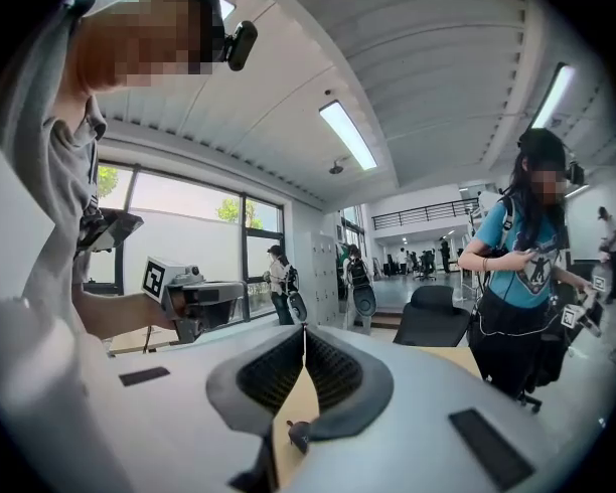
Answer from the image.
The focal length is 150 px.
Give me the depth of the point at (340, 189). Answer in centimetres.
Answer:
333.3 cm
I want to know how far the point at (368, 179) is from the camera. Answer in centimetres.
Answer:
290.2 cm
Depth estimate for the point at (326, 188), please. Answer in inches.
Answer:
128.5 in
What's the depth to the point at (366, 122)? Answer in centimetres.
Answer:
151.7 cm
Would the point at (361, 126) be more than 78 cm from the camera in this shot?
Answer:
yes
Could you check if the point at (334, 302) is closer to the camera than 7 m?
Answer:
yes
